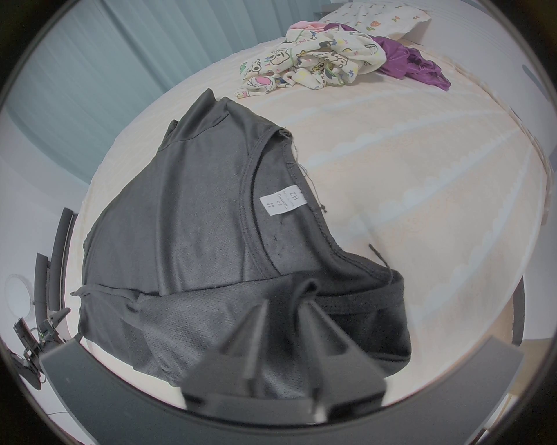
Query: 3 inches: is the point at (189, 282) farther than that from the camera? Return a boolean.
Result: True
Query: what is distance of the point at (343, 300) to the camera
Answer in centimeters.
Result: 8.6 centimeters.
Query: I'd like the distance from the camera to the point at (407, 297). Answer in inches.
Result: 3.1 inches.
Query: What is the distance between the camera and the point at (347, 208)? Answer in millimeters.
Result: 115 millimeters.
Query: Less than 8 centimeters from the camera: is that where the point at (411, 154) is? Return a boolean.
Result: False
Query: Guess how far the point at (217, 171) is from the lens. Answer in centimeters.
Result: 16.1 centimeters.
